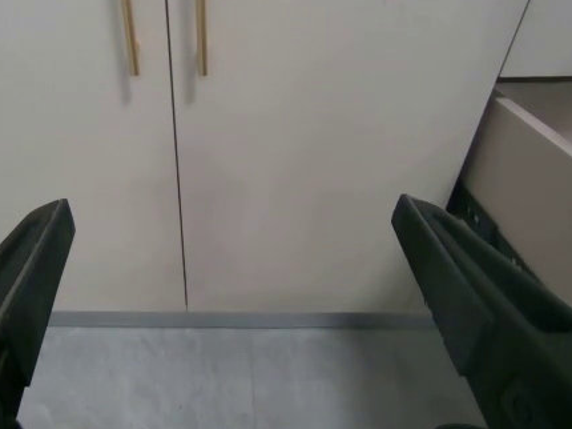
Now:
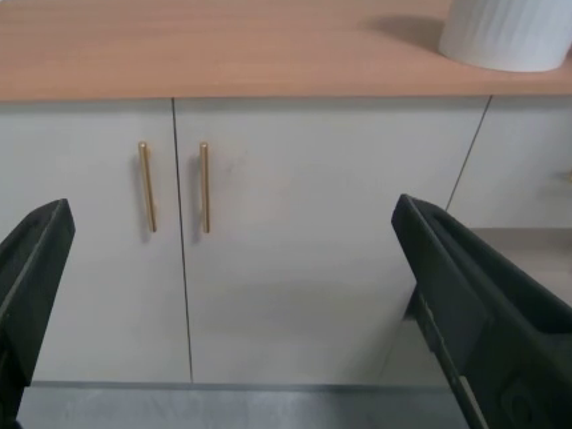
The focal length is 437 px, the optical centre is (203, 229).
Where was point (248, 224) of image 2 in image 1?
[254, 73]
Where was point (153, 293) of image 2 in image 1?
[139, 181]
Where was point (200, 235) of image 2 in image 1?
[194, 90]
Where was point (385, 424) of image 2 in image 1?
[411, 362]
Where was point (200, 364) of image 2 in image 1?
[195, 287]
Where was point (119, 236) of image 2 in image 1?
[94, 93]
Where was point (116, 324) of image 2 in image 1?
[95, 227]
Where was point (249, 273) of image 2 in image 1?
[255, 150]
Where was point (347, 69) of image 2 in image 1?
out of view
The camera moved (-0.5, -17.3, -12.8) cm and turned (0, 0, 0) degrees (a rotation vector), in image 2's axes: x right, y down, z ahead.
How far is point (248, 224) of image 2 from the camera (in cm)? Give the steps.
In image 1: (254, 73)
Lens distortion: small
With the camera's turn undone = (254, 73) rotated by (0, 0, 0) degrees = (254, 73)
Parallax in y = 73 - 224 = -151 px
Pixels from centre = 73 - 229 = -156 px
Depth = (focal length * move down - pixels from centre * move ahead) / parallax = (437 * (-17.3) - (-156) * (-12.8)) / (-151) = (-7560.1 - 1996.8) / (-151) = -9556.9 / (-151) = 63.3 cm
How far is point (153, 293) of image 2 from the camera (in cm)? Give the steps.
In image 1: (139, 181)
Lens distortion: small
With the camera's turn undone = (139, 181) rotated by (0, 0, 0) degrees = (139, 181)
Parallax in y = 181 - 293 = -112 px
Pixels from centre = 181 - 229 = -48 px
Depth = (focal length * move down - pixels from centre * move ahead) / parallax = (437 * (-17.3) - (-48) * (-12.8)) / (-112) = (-7560.1 - 614.4) / (-112) = -8174.5 / (-112) = 73.0 cm
